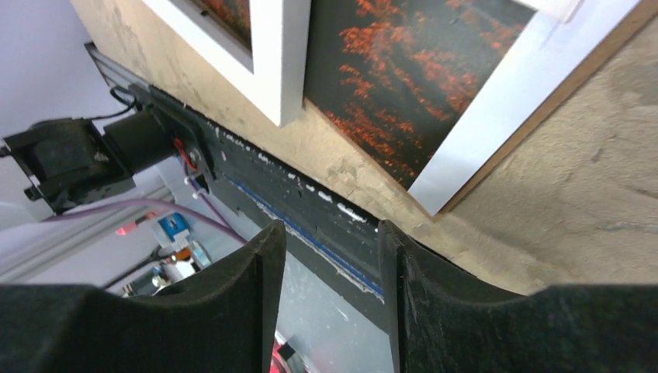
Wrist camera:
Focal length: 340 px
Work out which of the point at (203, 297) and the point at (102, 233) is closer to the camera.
point at (203, 297)
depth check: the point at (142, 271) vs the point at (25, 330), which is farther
point at (142, 271)
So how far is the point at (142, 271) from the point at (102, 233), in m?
0.195
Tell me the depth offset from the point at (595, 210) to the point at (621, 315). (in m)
-0.071
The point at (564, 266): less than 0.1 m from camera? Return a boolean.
false
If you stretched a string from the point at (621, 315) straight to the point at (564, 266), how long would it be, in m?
0.107
